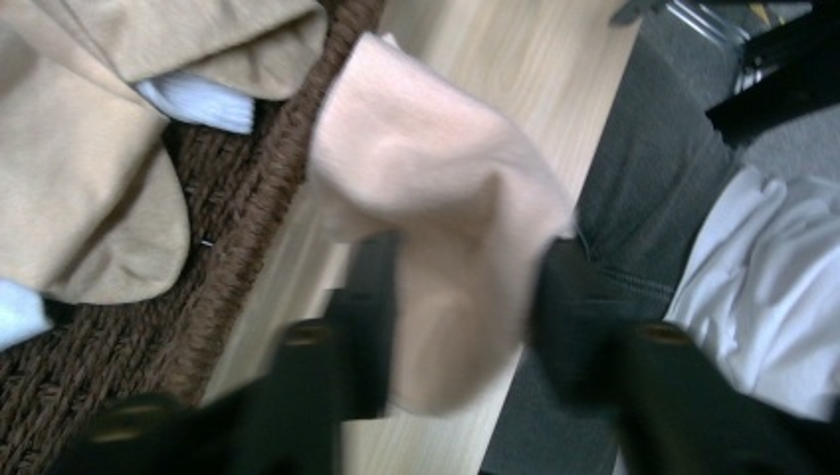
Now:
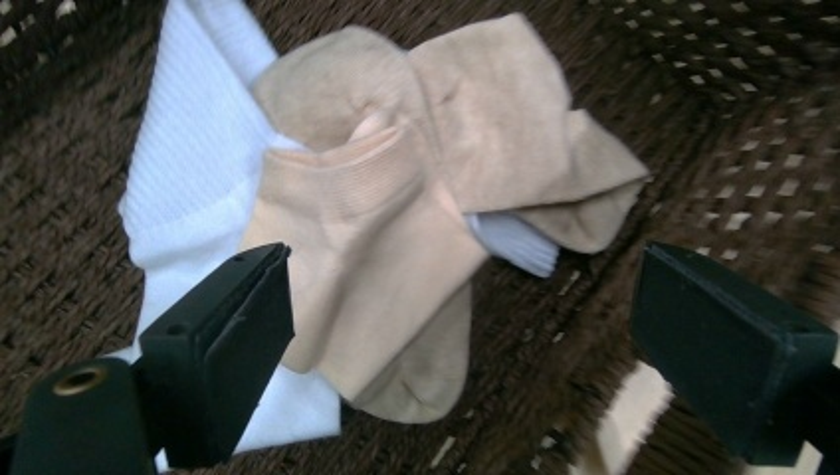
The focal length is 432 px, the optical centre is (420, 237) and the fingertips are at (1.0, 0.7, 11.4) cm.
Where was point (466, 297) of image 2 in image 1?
[167, 168]
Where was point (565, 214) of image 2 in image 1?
[244, 63]
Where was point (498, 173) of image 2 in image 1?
[153, 31]
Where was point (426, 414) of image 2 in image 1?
[153, 287]
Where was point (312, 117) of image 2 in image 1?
out of view
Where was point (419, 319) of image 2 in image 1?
[100, 196]
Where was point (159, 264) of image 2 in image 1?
out of view
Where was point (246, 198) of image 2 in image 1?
out of view
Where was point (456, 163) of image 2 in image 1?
[102, 29]
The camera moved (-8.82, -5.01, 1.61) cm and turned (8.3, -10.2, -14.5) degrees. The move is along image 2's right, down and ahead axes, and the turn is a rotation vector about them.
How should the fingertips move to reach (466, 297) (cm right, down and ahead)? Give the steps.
Same point in image 1: (167, 168)
Lens distortion: small
Corrected for the turn = (167, 168) rotated by (-8.3, 10.2, 14.5) degrees = (279, 188)
Shift in x = 279 - 466 = -187 px
Pixels from centre = 279 - 420 = -141 px
Depth = (focal length · move right - pixels from centre · move ahead) / shift = (432 · (-8.82) - (-141) · 1.61) / (-187) = (-3810.24 - (-227.01)) / (-187) = -3583.23 / (-187) = 19.2 cm
Right of the camera = (x - centre x) · depth / focal length = (466 - 420) · 19.2 / 432 = 2.0 cm
Down from the camera = (y - centre y) · depth / focal length = (297 - 237) · 19.2 / 432 = 2.7 cm
Offset = (right, down, depth) - fingertips = (2.0, 2.7, 19.2) - (1.0, 0.7, 11.4) = (1.0, 2.0, 7.8) cm
Between the fingers? no
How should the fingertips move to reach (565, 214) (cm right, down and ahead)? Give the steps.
Same point in image 1: (244, 63)
Lens distortion: small
Corrected for the turn = (244, 63) rotated by (-8.3, 10.2, 14.5) degrees = (370, 112)
Shift in x = 370 - 565 = -195 px
Pixels from centre = 370 - 420 = -50 px
Depth = (focal length · move right - pixels from centre · move ahead) / shift = (432 · (-8.82) - (-50) · 1.61) / (-195) = (-3810.24 - (-80.5)) / (-195) = -3729.74 / (-195) = 19.1 cm
Right of the camera = (x - centre x) · depth / focal length = (565 - 420) · 19.1 / 432 = 6.4 cm
Down from the camera = (y - centre y) · depth / focal length = (214 - 237) · 19.1 / 432 = -1.0 cm
Offset = (right, down, depth) - fingertips = (6.4, -1.0, 19.1) - (1.0, 0.7, 11.4) = (5.4, -1.7, 7.7) cm
Between the fingers? no
